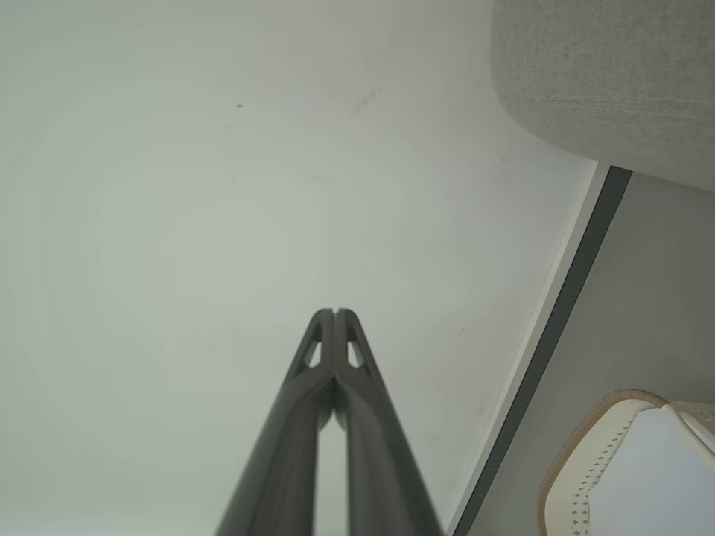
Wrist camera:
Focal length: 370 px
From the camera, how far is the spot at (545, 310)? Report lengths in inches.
The spot at (545, 310) sits about 26.5 inches away.
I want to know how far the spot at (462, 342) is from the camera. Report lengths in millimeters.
I'd estimate 693 millimeters.
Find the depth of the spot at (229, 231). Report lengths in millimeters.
The camera is 552 millimeters from the spot at (229, 231).
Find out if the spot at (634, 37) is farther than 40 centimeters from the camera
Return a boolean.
false
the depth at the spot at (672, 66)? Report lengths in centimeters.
It's roughly 18.3 centimeters from the lens.
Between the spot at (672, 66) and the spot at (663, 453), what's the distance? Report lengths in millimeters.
About 430 millimeters.
